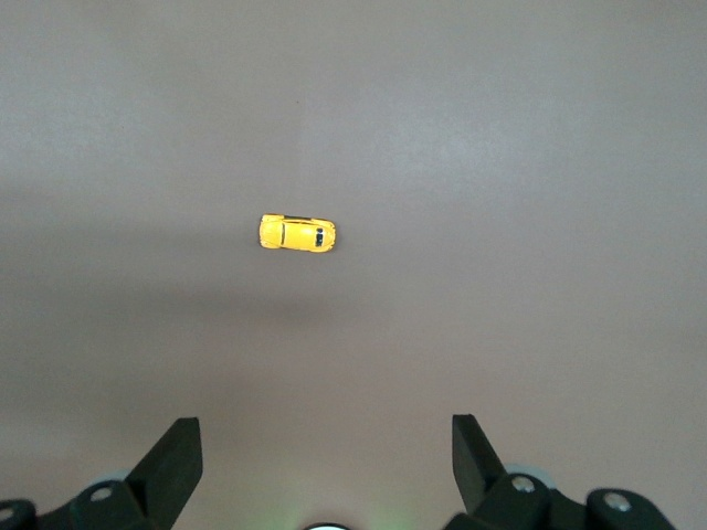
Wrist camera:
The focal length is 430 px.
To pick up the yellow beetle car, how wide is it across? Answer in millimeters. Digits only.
43

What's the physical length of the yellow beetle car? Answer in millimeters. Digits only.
103

